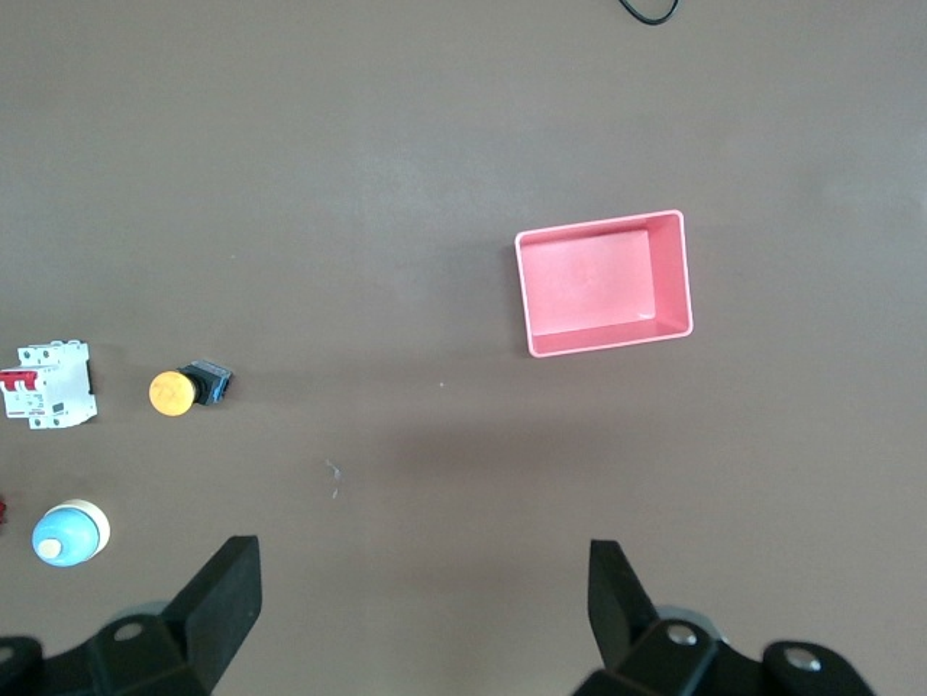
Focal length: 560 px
Suppose a robot drags the yellow button at pixel column 173, row 390 a little to the left. Relative to the image, is that away from the centre or toward the centre?
A) away from the centre B) toward the centre
=> A) away from the centre
Suppose a toy car drives from the pink box at pixel column 609, row 342 straight to the photo's left side. Does it have to cross the middle of the photo?
A) yes B) no
=> A) yes
Pushing the yellow button at pixel column 173, row 390 leftward: does that bring it nearer the image centre?
A) yes B) no
=> B) no
